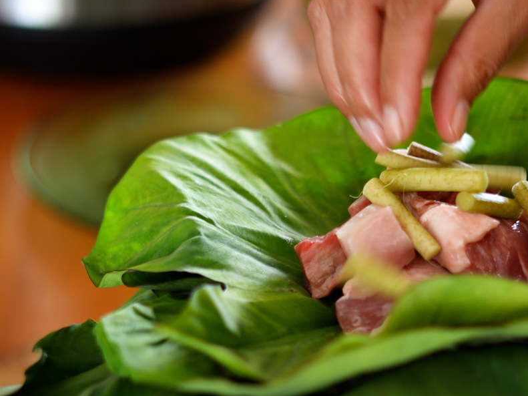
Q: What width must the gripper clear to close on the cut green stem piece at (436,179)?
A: 0.9 centimeters
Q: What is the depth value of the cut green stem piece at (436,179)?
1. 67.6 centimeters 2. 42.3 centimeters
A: 1
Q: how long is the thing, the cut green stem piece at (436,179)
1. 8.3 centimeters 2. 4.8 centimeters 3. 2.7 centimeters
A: 2
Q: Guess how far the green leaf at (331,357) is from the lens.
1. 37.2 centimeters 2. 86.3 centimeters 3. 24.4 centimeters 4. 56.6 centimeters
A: 4
